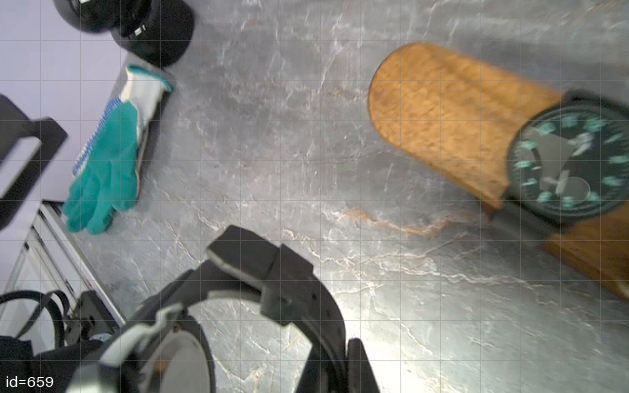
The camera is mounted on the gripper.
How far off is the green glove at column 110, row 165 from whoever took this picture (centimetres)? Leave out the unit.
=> 37.3
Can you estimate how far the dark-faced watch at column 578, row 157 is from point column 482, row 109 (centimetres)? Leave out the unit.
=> 3.8
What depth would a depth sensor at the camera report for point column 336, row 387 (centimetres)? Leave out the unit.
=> 7.7
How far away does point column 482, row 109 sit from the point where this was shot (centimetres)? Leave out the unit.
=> 11.6
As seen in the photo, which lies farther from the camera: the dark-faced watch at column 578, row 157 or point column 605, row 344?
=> point column 605, row 344
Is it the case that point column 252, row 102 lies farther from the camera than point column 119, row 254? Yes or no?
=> no
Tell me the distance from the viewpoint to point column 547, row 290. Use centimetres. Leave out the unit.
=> 15.9
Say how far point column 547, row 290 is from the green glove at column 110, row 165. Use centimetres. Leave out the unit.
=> 46.3
